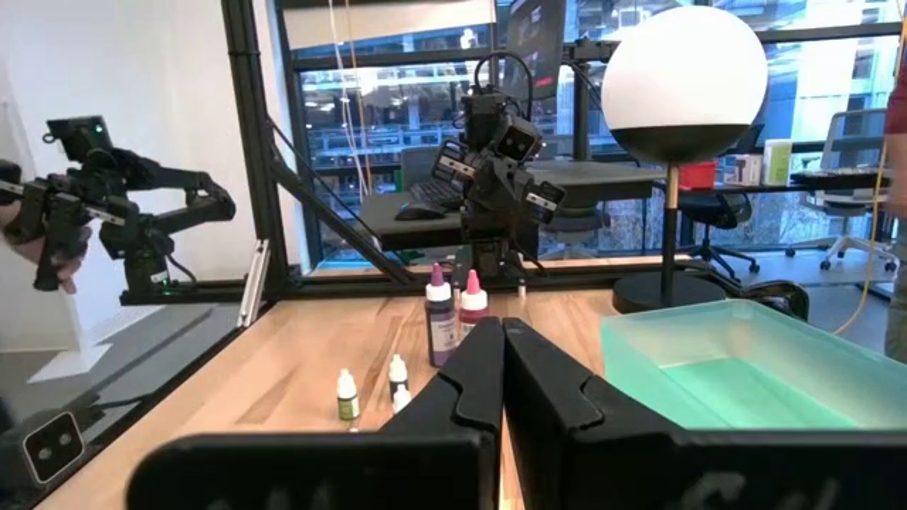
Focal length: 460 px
1. Where do I need to move, side to side and up and down, to be pointing at the small bottle seen at (347, 397)? [centimeters] Answer in a sentence.
Lining up the fingers on the small bottle seen at (347, 397) means moving them 11.4cm left and 21.9cm down.
2. How far to go forward till I'm level with the small bottle seen at (347, 397)? [centimeters] Answer in a sentence.
Measured along the approach axis, the fingertips are short of the small bottle seen at (347, 397) by 26.1cm.
